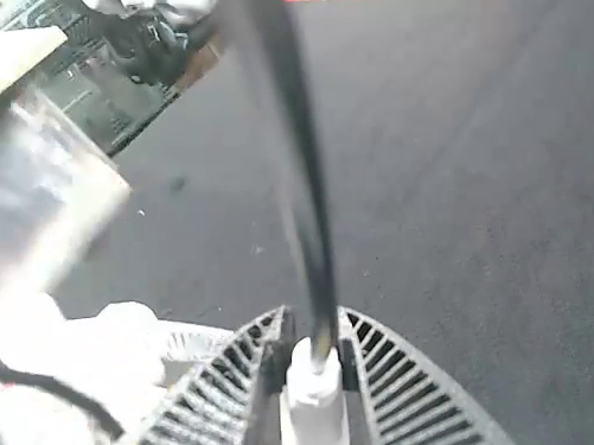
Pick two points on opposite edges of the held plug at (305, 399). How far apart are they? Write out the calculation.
Actual span ≈ 1.4 cm
Edges: (280, 401), (345, 398)
Span in the image = √((345 - 280)² + (401 - 398)²) = 65 px
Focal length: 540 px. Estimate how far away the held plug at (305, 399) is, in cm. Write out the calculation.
Depth = focal length · actual span / span in the image = 540 · 1.4 / 65 = 11.6 cm
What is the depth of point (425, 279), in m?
0.297
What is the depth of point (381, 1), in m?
0.584
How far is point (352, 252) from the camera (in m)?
0.339
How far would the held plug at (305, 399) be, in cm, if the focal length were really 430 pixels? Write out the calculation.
Depth = focal length · actual span / span in the image = 430 · 1.4 / 65 = 9.3 cm
